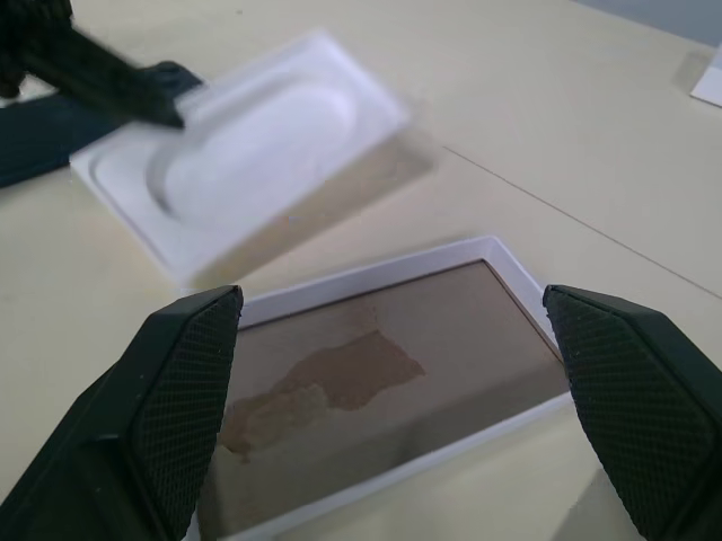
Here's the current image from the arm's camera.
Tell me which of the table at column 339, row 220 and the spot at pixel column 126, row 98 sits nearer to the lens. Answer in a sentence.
Comparing the table at column 339, row 220 and the spot at pixel column 126, row 98, the smaller distance from the camera belongs to the spot at pixel column 126, row 98.
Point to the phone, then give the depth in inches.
I don't see any phone in this image.
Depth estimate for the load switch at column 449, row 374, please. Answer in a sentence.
I'd need a view that shows the load switch, and this one doesn't.
